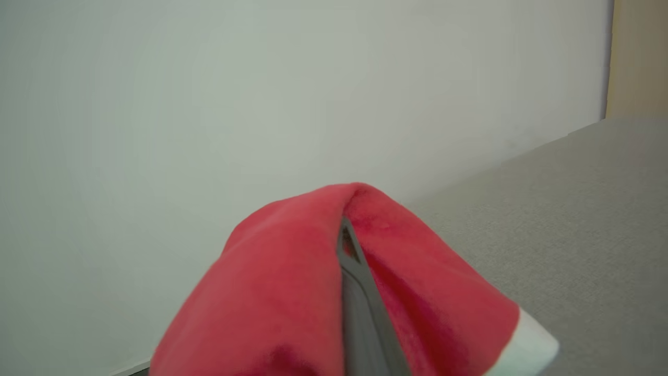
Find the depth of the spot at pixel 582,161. That's 44 centimeters.
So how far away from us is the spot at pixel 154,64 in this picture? The camera is 53 centimeters from the spot at pixel 154,64.
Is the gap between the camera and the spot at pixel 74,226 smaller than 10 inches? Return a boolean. false
